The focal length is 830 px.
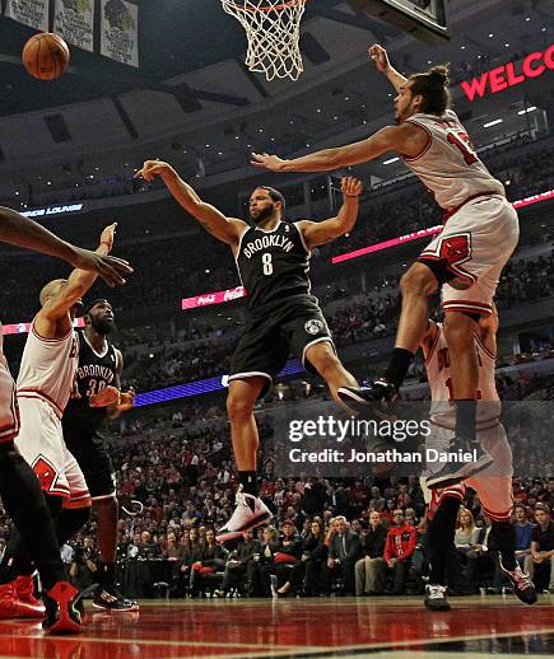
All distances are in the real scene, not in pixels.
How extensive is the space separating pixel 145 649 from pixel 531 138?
26.8 meters

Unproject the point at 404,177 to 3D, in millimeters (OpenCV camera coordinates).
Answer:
(4667, -5580, 30216)

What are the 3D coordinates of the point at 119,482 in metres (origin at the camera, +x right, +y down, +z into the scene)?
(-4.71, 4.58, 24.72)

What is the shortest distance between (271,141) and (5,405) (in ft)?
96.2

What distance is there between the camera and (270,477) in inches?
772

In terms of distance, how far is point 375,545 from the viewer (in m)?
11.0

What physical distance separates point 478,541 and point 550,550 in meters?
0.96

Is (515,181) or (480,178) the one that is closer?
(480,178)

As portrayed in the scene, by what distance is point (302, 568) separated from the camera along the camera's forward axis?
11497mm

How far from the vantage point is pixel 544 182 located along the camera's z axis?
24772 millimetres

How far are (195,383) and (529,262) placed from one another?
12306mm

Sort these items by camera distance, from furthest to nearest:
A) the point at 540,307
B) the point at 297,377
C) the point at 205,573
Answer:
the point at 297,377 → the point at 540,307 → the point at 205,573

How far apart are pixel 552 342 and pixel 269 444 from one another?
9.14 metres

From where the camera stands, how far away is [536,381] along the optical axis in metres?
20.7

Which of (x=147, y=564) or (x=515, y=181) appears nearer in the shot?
(x=147, y=564)

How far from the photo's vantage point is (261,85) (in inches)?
1150

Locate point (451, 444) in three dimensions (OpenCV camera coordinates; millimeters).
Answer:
(941, 621, 4487)

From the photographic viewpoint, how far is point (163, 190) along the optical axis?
105 ft

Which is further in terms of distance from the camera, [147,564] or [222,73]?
[222,73]

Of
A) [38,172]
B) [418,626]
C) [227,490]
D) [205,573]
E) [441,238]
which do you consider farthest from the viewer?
[38,172]

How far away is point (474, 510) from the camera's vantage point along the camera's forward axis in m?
11.8

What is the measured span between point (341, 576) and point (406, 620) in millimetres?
7617

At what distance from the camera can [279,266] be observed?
5.32 m
